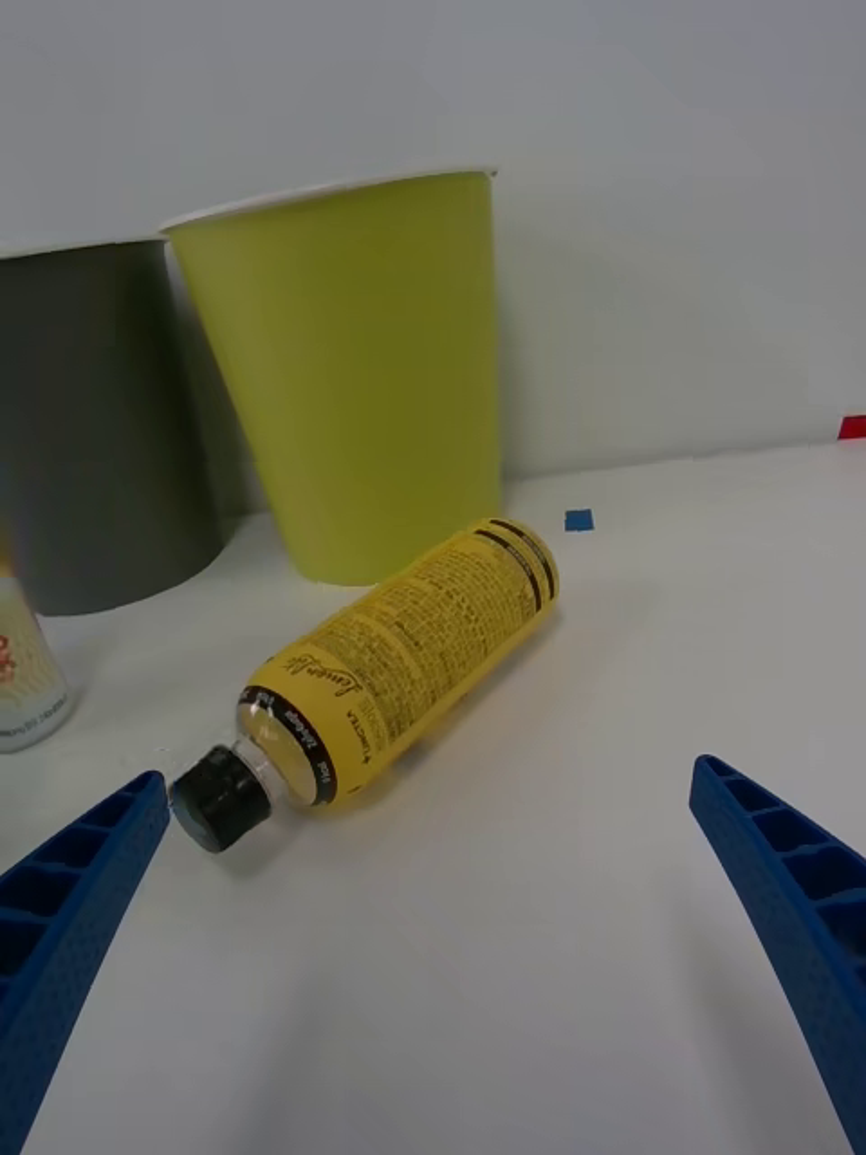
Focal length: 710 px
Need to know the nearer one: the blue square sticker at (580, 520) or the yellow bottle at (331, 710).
The yellow bottle
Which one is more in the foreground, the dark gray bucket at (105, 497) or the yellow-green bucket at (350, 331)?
The yellow-green bucket
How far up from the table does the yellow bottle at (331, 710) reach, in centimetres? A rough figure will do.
Around 7 cm
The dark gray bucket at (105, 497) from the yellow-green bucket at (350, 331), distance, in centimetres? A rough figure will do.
Around 21 cm
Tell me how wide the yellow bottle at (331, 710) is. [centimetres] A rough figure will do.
Around 6 cm
